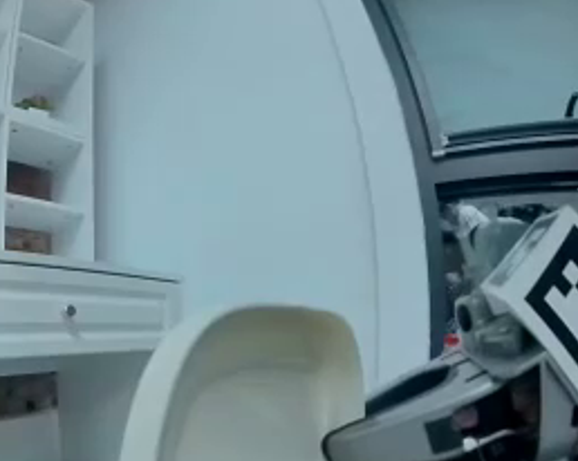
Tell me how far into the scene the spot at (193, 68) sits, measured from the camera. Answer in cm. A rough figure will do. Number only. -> 110
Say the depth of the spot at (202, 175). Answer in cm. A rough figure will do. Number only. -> 100
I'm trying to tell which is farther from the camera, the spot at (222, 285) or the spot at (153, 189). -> spot at (153, 189)
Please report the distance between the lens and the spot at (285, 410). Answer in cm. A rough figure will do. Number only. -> 16
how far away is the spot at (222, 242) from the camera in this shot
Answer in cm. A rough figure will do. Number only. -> 93
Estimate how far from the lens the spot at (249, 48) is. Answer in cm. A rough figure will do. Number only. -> 102
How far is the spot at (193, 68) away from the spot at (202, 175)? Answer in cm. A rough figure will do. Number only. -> 39
